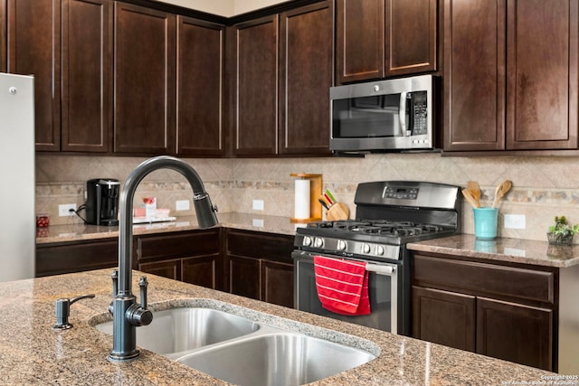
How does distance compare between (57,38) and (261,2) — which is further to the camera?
(261,2)

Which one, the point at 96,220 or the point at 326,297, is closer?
the point at 326,297

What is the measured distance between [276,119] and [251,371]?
284 centimetres

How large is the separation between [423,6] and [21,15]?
234 centimetres

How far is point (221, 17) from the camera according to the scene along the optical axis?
4.53 meters

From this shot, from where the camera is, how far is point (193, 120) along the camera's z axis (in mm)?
4371

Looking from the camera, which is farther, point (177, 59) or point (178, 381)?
point (177, 59)

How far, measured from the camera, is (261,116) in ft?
14.1

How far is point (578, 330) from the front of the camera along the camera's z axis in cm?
274

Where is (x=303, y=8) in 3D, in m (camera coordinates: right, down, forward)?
(0.10, -1.26, 4.03)

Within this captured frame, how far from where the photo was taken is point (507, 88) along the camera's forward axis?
2.98 m

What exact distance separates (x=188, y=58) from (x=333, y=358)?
10.8ft

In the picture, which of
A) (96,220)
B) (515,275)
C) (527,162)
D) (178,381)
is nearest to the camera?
(178,381)

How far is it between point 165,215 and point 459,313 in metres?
2.30

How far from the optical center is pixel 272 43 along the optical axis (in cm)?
423

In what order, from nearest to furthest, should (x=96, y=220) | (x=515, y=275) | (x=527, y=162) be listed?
(x=515, y=275), (x=527, y=162), (x=96, y=220)

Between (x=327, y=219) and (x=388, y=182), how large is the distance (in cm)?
55

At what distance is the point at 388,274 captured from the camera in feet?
9.94

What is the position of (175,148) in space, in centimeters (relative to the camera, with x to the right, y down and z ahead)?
(-83, -32, 426)

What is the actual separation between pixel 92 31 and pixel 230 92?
114 cm

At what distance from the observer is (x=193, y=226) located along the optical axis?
406 cm

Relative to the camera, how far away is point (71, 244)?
3.43 m

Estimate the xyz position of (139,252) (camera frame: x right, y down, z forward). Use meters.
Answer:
(-0.95, 0.38, 3.74)
